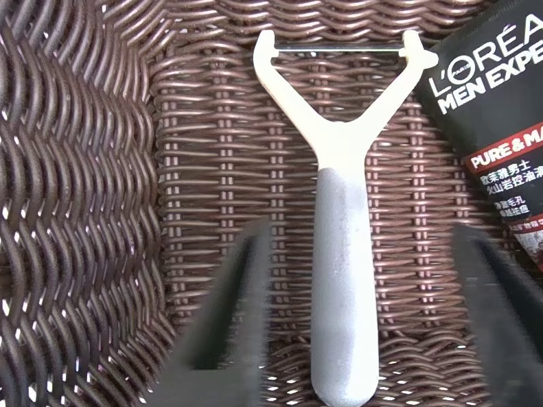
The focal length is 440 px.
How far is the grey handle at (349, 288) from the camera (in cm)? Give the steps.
Actual size ≈ 2.0 cm
Endpoints: (312, 288), (374, 288)
Size in pixels = 374 - 312 = 62 px
Depth = focal length · actual size / size in pixels = 440 · 2.0 / 62 = 14.2 cm
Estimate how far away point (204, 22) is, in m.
0.17
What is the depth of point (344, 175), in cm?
15.2
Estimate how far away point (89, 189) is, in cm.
13.4
